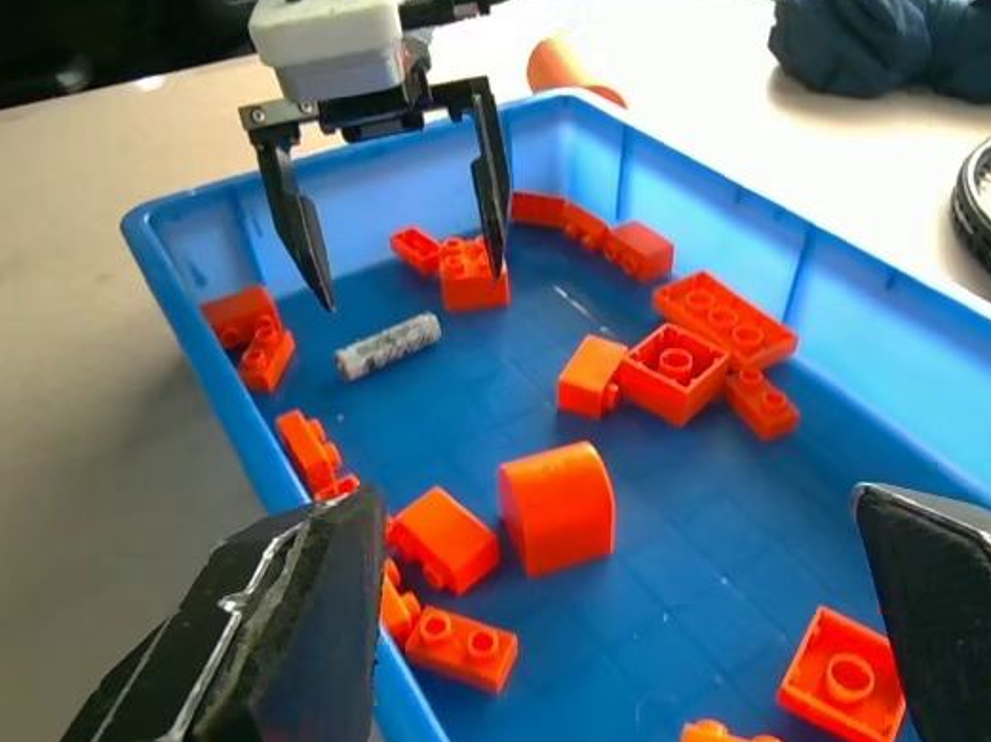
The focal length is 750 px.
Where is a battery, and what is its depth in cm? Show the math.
Location: (385, 347)
Edges: (339, 368), (438, 324)
Span in the image = sqrt((438 - 339)**2 + (368 - 324)**2) = 108 px
Real span ~ 4.6 cm
Distance from the camera = focal length * real span / span in the image = 750 * 4.6 / 108 = 31.9 cm
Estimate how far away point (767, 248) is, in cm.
31.0
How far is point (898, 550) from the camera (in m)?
0.089
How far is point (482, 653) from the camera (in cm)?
21.0
